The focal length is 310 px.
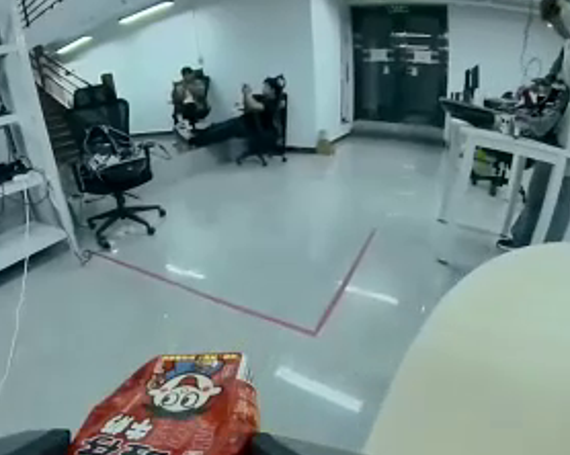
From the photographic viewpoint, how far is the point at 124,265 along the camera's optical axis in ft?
5.609

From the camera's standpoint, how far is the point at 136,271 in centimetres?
164.9

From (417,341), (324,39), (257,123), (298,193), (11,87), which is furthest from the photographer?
(324,39)

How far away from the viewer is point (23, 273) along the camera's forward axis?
1.538m

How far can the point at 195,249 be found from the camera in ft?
6.376

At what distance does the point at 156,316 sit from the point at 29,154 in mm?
1649

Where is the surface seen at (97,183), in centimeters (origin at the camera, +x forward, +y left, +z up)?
(189.5, 125.8, 35.4)

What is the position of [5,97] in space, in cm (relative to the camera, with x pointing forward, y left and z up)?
(155.3, 182.6, 104.2)

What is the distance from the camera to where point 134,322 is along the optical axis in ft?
4.062

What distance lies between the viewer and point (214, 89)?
5.010 metres

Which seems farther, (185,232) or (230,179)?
(230,179)

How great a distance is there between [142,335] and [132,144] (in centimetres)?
157.7

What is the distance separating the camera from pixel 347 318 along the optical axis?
1.407 meters

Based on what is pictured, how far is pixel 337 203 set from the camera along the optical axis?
282.4cm

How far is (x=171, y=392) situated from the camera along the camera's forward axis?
95 millimetres

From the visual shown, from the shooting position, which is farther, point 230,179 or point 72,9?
point 72,9

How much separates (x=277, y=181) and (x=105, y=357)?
272.3 cm

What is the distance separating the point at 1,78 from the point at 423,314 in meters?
2.934

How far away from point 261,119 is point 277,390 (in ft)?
12.024

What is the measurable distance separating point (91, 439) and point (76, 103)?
269.7 centimetres

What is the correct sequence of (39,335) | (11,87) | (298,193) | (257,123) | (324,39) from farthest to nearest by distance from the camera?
(324,39) > (257,123) > (298,193) > (11,87) > (39,335)

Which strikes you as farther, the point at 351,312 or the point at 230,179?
the point at 230,179

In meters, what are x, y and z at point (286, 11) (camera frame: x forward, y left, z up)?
(4.301, -0.212, 3.087)
